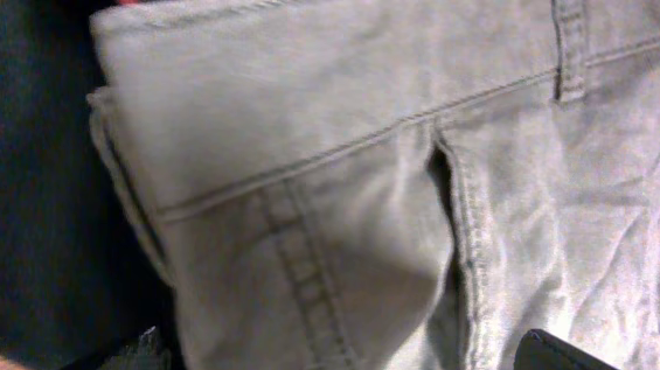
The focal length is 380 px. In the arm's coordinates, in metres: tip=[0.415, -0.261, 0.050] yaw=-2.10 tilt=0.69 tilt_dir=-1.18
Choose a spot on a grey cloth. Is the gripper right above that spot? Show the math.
Grey cloth: at (415, 169)
Where the gripper would land: (339, 347)
Offset right in the picture ≈ 0.020 m
Offset up in the picture ≈ 0.047 m
Picture right, in the arm's axes = (cos(yaw), sin(yaw)) = (cos(-2.10), sin(-2.10)) = (-0.505, -0.863)
Picture up, in the arm's axes = (-sin(yaw), cos(yaw)) = (0.863, -0.505)
Move = offset right × picture right + offset up × picture up = 0.020 × (-0.505, -0.863) + 0.047 × (0.863, -0.505) = (0.030, -0.041) m
New position = tip + move = (0.415, -0.261) + (0.030, -0.041) = (0.445, -0.302) m
Distance to move = √(0.030² + (-0.041)²) = 0.051 m
Lined up (within 0.02 m)? 0.051 ≥ 0.02, so no
